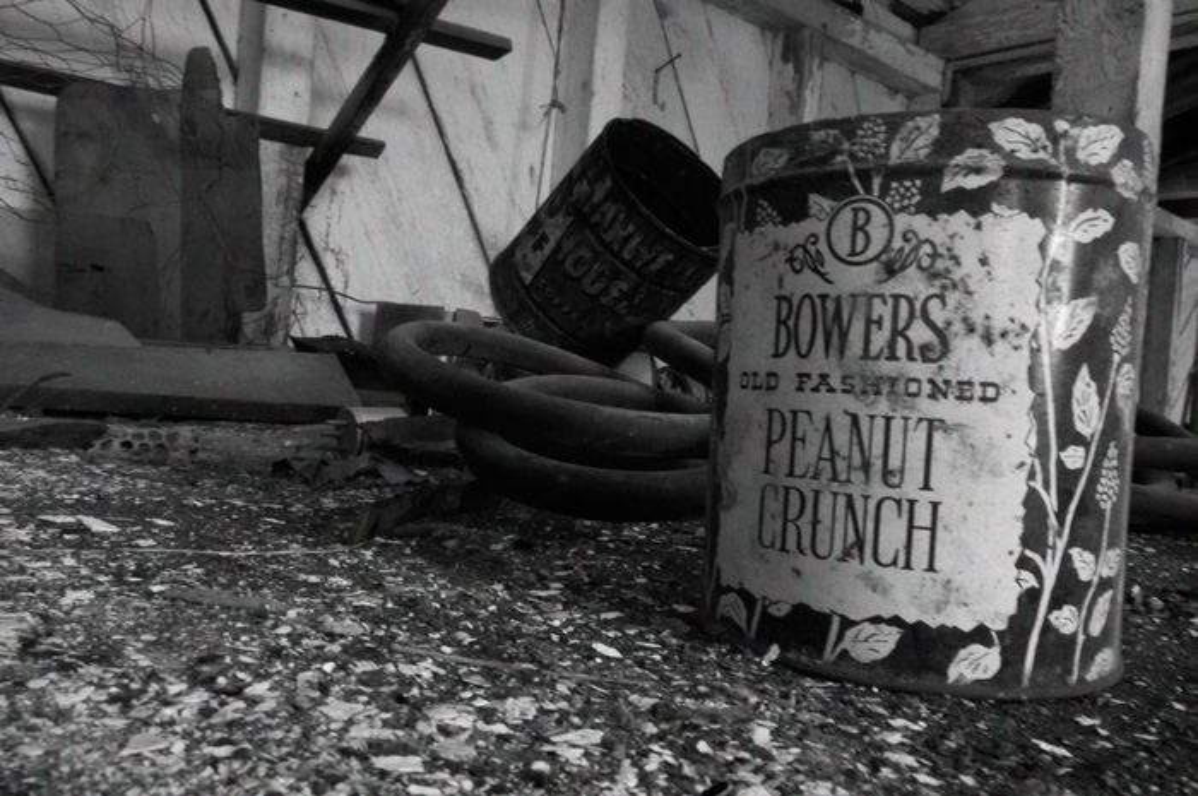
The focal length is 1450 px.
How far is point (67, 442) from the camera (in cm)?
75.3
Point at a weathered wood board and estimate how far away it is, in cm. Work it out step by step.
Pixel: (218, 209)
Opposite edges: (207, 52), (225, 339)
Span in the image = √((225 − 207)² + (339 − 52)²) = 288 px
True span ≈ 23.2 cm
Distance = focal length × true span ÷ span in the image = 1450 × 23.2 ÷ 288 = 116.8 cm
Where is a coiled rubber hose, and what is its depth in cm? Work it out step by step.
Pixel: (560, 425)
Opposite edges: (379, 350), (704, 487)
Span in the image = √((704 − 379)² + (487 − 350)²) = 353 px
True span ≈ 15.5 cm
Distance = focal length × true span ÷ span in the image = 1450 × 15.5 ÷ 353 = 63.7 cm
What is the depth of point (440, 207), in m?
1.41
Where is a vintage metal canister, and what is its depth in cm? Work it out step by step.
Pixel: (931, 398)
Opposite edges: (916, 685), (947, 115)
Span in the image = √((947 − 916)² + (685 − 115)²) = 571 px
True span ≈ 17.6 cm
Distance = focal length × true span ÷ span in the image = 1450 × 17.6 ÷ 571 = 44.7 cm
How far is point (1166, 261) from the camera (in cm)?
145.0
